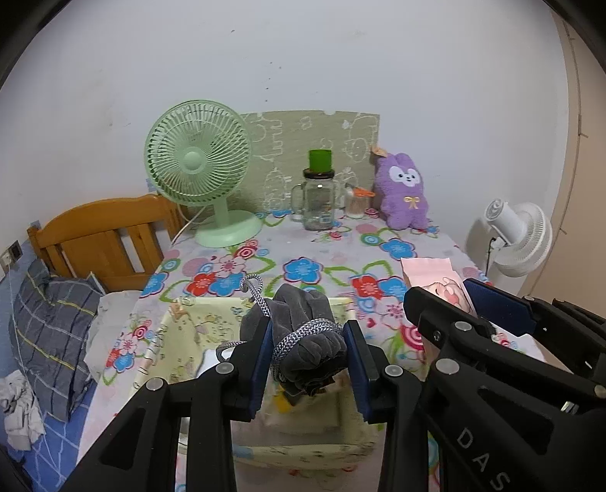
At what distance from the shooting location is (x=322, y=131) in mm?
589

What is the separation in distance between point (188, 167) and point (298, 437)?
0.437m

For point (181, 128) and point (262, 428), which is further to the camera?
point (181, 128)

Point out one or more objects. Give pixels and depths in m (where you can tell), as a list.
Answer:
- glass jar (318,201)
- green desk fan (200,167): 0.386 m
- purple plush rabbit (404,193): 0.556 m
- open yellow fabric bin (343,429): 0.177 m

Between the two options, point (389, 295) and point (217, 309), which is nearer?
point (217, 309)

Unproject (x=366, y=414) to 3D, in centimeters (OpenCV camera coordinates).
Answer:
(2.1, 5.5, 6.1)

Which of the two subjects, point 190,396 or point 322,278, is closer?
point 190,396

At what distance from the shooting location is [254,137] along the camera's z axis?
583mm

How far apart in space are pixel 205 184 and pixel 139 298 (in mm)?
255

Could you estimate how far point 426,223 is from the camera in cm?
57.4

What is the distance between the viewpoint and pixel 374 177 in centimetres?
66.1

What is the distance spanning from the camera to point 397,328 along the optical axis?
1.027 ft

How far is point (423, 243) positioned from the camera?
20.36 inches

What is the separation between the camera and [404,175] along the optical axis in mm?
568

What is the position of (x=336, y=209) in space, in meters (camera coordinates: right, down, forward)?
(0.098, -0.108, 0.689)

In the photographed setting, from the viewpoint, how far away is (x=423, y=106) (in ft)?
1.791

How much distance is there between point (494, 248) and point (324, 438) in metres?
0.806
